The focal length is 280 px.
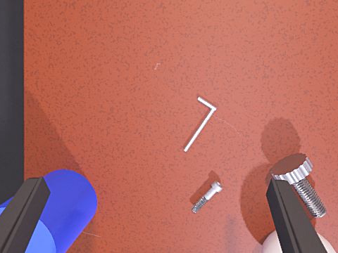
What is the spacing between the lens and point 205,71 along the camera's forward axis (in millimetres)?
216

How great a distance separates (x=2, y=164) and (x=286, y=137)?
0.626m

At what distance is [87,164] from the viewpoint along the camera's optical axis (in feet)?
0.809

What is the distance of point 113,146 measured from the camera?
0.239 metres

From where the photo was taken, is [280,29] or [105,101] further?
[105,101]

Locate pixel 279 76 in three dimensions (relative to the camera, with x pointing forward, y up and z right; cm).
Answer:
(20.9, 3.8, 8.4)

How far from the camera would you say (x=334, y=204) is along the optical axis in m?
0.223

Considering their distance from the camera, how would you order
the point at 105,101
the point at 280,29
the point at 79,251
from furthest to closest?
the point at 79,251 > the point at 105,101 > the point at 280,29

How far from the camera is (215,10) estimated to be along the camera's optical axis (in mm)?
205

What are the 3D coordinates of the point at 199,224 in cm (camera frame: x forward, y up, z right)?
(24.4, -8.7, 2.7)

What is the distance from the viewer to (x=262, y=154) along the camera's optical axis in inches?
8.77

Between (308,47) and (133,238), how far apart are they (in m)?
0.218

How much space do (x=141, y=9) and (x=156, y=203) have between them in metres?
0.162

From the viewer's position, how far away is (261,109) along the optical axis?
0.216 metres

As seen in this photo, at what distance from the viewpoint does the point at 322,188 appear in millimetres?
222

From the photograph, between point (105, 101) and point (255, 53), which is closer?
point (255, 53)

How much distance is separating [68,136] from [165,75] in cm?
10.1
